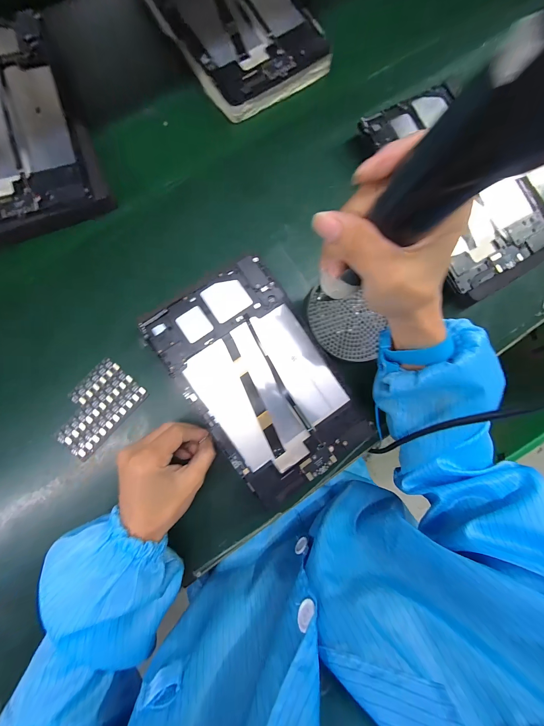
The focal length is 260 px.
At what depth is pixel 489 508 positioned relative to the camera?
239 millimetres

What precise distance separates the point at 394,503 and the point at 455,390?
0.199m

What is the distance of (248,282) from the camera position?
0.951 ft

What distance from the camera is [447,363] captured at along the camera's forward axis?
0.657 feet

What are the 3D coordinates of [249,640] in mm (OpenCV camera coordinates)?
(-21, 252, 237)

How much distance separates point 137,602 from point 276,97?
1.816 ft

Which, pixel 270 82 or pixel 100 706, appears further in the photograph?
pixel 270 82

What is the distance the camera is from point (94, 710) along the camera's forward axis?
0.693 feet

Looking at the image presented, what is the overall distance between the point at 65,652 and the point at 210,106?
56.9cm

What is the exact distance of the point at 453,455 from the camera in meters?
0.257

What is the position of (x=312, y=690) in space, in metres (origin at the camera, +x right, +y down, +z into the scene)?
(0.025, 0.204, 0.163)

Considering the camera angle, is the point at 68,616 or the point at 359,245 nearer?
the point at 359,245

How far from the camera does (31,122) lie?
0.963ft

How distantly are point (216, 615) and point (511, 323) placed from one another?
469 millimetres

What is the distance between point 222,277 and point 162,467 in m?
0.200

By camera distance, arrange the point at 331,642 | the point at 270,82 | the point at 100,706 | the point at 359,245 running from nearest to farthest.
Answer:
the point at 359,245 < the point at 331,642 < the point at 100,706 < the point at 270,82

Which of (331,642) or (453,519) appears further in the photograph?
(453,519)

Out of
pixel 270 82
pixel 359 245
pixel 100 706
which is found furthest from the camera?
pixel 270 82

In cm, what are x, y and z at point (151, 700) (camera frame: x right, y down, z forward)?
(-9.0, 25.3, 19.6)

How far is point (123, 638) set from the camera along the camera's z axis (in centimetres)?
21.7

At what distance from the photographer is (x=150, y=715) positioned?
0.189m

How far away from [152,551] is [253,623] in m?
0.122

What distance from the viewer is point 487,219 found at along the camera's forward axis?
1.038 feet
